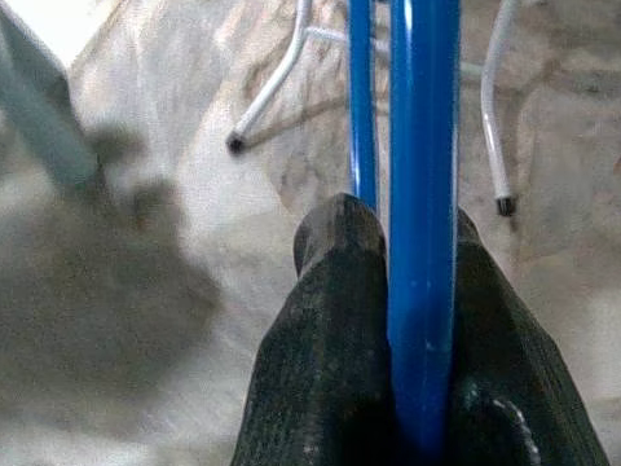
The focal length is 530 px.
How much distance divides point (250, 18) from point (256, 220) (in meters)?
0.476

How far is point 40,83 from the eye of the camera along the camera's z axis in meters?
0.947

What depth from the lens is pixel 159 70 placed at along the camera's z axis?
40.51 inches

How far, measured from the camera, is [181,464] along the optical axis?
74.0 cm

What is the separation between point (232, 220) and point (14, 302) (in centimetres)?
35.3

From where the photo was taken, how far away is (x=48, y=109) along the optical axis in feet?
2.732

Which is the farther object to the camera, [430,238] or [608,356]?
[608,356]

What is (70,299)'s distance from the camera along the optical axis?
0.856m

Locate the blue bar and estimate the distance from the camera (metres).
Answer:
(426, 88), 0.055 metres

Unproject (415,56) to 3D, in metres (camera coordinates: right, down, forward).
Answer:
(0.011, -0.019, 0.055)

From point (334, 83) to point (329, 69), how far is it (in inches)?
1.52

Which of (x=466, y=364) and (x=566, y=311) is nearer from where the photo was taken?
(x=466, y=364)

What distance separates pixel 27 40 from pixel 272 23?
1.475 feet

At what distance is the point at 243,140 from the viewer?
37.04 inches

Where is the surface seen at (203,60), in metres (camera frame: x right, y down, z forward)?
(-0.211, -0.342, 1.041)

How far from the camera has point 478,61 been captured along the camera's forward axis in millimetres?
1037

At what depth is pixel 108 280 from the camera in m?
0.863

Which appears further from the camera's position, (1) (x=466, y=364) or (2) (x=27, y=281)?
(2) (x=27, y=281)
